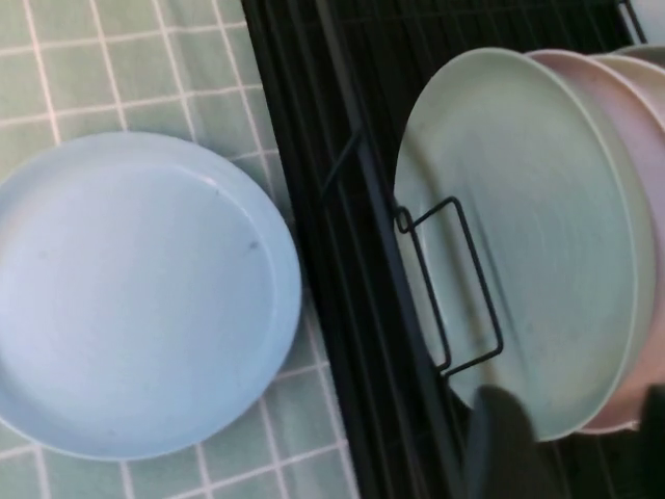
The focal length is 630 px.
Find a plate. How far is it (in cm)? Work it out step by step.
Pixel: (151, 270)
Edges: (150, 134), (150, 455)
Size in the image = 455 - 134 = 321 px
Physical size ~ 19.5 cm
Distance = focal length * physical size / size in the image = 630 * 19.5 / 321 = 38.3 cm
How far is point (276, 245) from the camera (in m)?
0.405
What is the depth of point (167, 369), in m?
0.372
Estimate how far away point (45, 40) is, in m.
0.424
